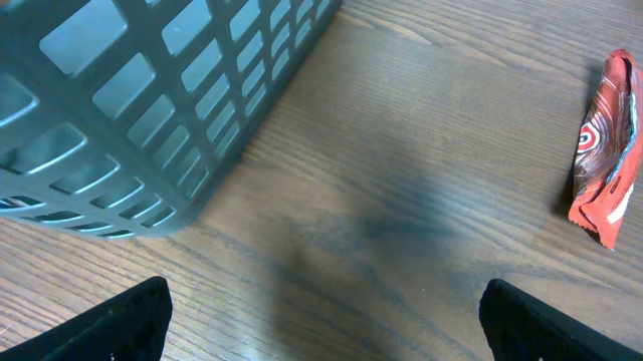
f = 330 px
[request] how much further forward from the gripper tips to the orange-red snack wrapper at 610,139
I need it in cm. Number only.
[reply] 16.4
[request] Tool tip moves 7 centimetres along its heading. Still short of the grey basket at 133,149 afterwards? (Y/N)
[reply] N
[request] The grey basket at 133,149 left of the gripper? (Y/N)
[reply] Y
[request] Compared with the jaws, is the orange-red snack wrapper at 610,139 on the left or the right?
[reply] right
